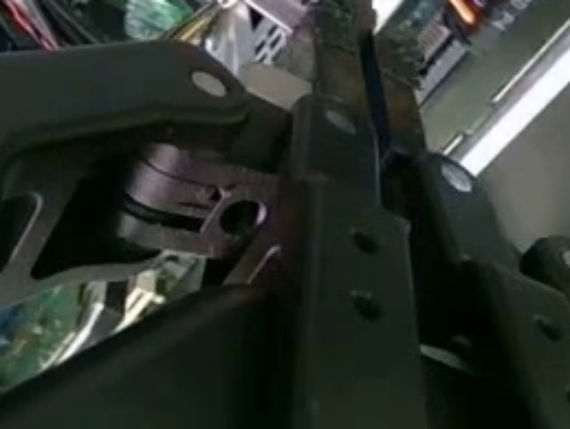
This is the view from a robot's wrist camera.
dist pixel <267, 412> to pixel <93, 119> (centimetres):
4
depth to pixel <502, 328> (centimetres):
9
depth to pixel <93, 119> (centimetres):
9
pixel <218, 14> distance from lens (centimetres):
27
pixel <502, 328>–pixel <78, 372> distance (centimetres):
4
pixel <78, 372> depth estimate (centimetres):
7
